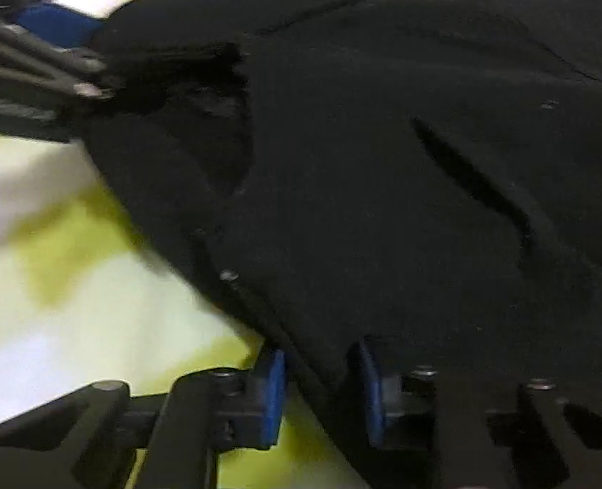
**Question:** Distance of point (240, 185) relative to the pants at (504, 115) in mm?
**Answer:** 101

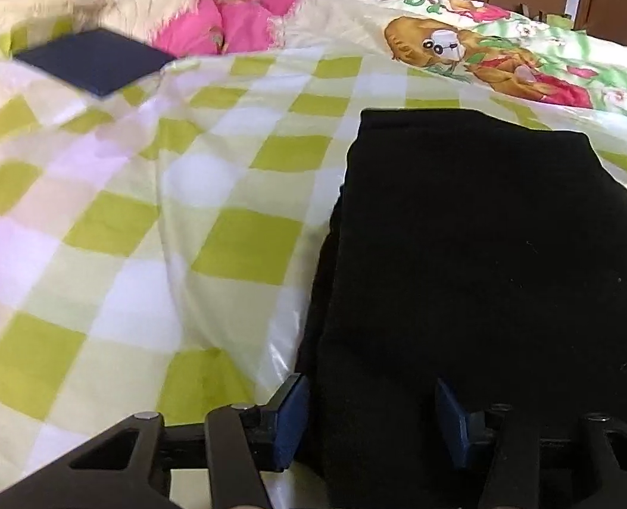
**Question:** Distance of the green-and-white checked bedsheet at (133, 239) relative to point (30, 402) in mm?
**Answer:** 121

